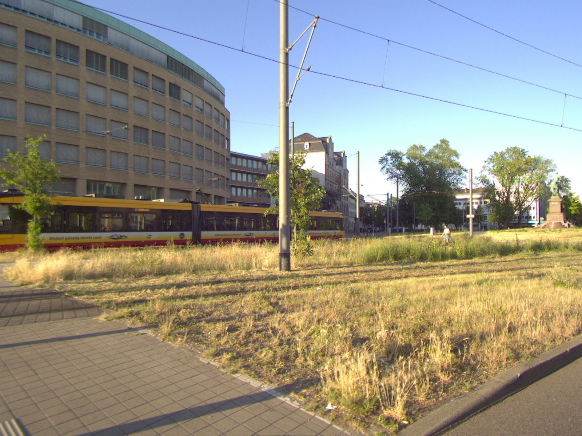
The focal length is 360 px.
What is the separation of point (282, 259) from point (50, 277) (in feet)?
20.8

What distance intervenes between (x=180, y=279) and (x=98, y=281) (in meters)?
1.89

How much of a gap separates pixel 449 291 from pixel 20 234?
69.6 ft

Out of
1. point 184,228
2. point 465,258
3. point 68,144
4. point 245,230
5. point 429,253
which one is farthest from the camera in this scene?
point 68,144

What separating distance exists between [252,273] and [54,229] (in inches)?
629

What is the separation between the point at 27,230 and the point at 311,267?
47.6 ft

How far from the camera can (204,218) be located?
1217 inches

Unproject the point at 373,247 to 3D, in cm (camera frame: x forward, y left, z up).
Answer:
(1472, -336, -115)

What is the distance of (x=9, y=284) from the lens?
7.78 metres

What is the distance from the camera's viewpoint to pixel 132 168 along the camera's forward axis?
144 ft

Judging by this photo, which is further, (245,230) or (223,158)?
(223,158)

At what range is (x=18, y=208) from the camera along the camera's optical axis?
1899 cm

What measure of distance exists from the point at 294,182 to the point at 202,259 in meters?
5.78

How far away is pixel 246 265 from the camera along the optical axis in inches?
469

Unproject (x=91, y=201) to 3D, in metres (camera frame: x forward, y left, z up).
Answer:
(21.76, 12.24, 0.98)

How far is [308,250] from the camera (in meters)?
15.8

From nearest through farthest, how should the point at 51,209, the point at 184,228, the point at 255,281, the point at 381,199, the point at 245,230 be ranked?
1. the point at 255,281
2. the point at 51,209
3. the point at 184,228
4. the point at 245,230
5. the point at 381,199

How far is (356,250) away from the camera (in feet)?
46.8

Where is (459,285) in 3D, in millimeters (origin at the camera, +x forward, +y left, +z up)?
(7747, -3623, -1398)

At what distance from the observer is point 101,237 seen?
870 inches

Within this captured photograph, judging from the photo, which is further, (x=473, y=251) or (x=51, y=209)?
(x=51, y=209)

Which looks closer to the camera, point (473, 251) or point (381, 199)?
point (473, 251)

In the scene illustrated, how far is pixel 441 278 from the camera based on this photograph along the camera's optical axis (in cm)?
855
